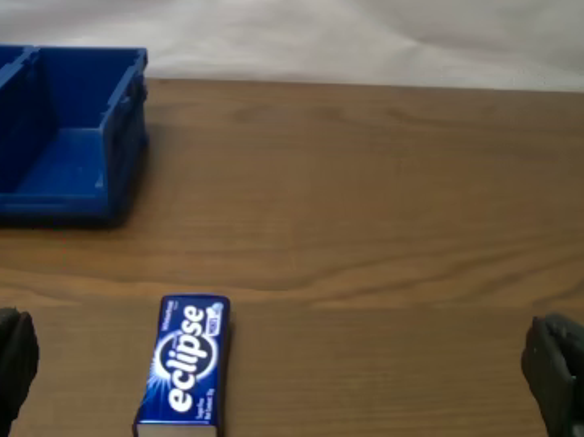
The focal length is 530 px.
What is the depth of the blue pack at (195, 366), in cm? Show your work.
Actual size ≈ 3.5 cm
Endpoints: (152, 363), (224, 369)
Apparent size = √((224 − 152)² + (369 − 363)²) = 72 px
Distance = focal length × actual size / apparent size = 530 × 3.5 / 72 = 25.8 cm
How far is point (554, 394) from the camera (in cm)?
9.0
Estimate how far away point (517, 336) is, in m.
0.312
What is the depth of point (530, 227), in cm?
40.5
